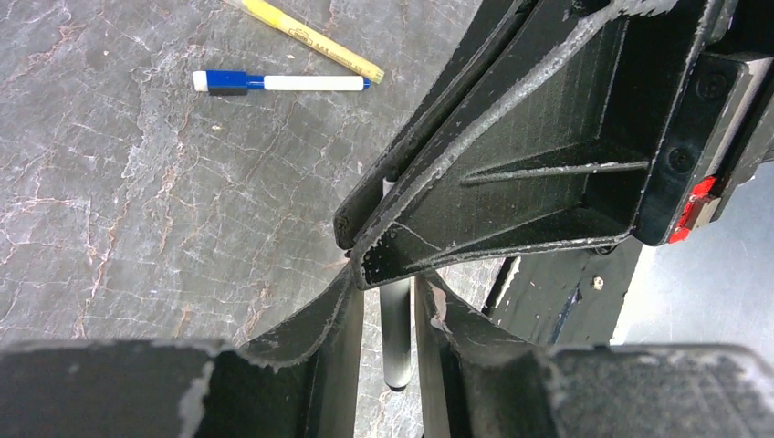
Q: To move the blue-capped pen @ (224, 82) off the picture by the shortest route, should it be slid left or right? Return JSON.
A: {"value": "left"}
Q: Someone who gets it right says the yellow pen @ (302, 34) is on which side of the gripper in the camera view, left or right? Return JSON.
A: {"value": "left"}
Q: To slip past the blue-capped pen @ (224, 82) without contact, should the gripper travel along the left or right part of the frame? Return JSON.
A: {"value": "right"}
